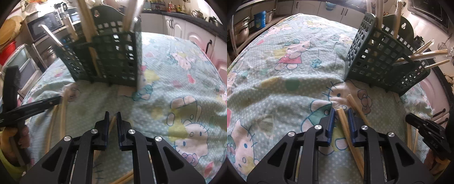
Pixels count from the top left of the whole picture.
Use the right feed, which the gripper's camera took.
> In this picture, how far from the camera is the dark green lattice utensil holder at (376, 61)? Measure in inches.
I'd say 4.9 inches.
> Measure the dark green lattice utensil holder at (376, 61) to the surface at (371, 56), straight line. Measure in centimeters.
Best guess: 1.2 centimeters.
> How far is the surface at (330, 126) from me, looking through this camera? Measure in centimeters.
Maybe 8.5 centimeters.
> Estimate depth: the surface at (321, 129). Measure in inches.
About 3.0 inches from the camera.
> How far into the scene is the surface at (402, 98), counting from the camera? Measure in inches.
I'd estimate 7.7 inches.
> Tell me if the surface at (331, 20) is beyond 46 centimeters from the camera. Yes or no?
yes
